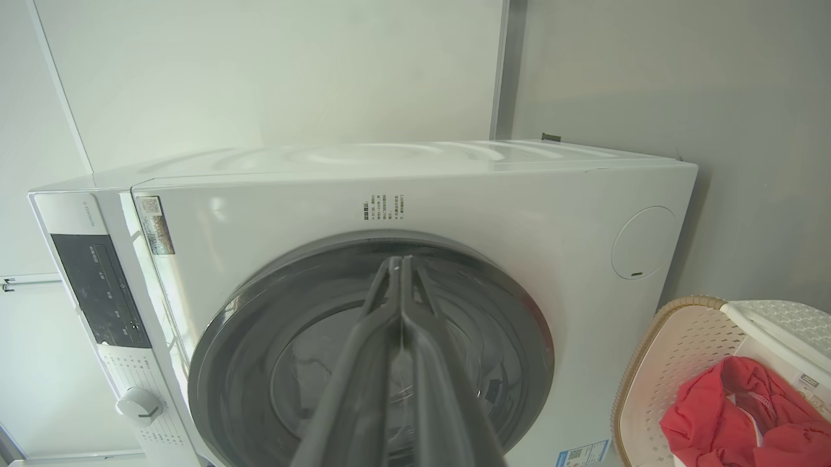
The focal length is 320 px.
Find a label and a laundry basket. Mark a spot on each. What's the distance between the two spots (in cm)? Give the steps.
Label: at (385, 205), depth ~ 36.3 cm
Laundry basket: at (708, 328), depth ~ 34.9 cm
Gap in the image plane ~ 38.9 cm
Depth gap = 36.3 - 34.9 = 1.4 cm
Total distance = sqrt(gap in the image plane**2 + depth gap**2) = sqrt(38.9**2 + 1.4**2) = 38.9 cm
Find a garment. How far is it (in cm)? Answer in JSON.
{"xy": [708, 425], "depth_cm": 36.1}
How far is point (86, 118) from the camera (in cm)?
76.6
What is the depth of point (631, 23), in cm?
52.3
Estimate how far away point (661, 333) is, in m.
0.36
